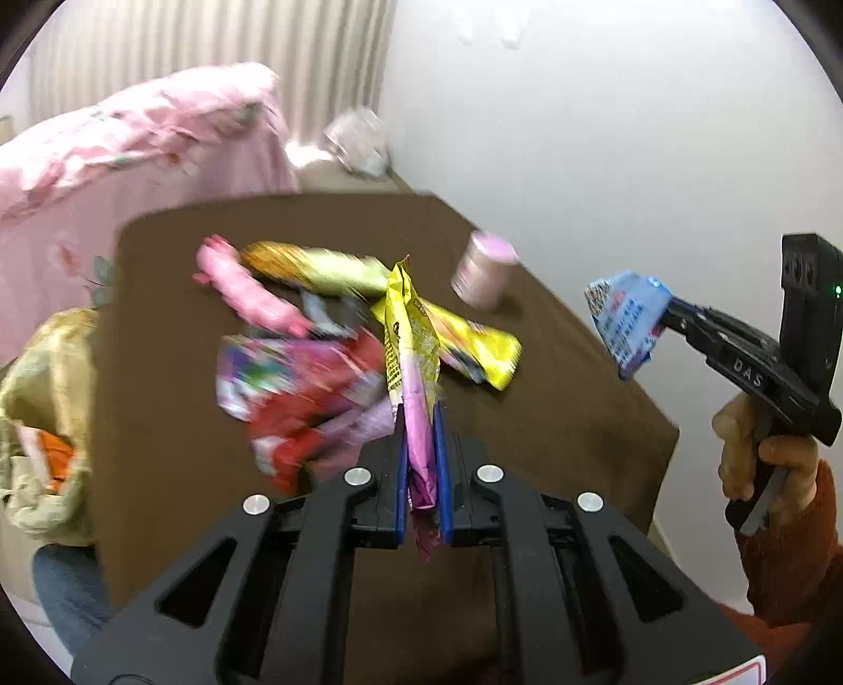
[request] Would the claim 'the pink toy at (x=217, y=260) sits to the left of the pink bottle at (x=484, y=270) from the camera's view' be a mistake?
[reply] No.
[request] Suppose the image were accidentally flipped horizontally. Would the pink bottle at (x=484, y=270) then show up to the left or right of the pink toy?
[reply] Left.
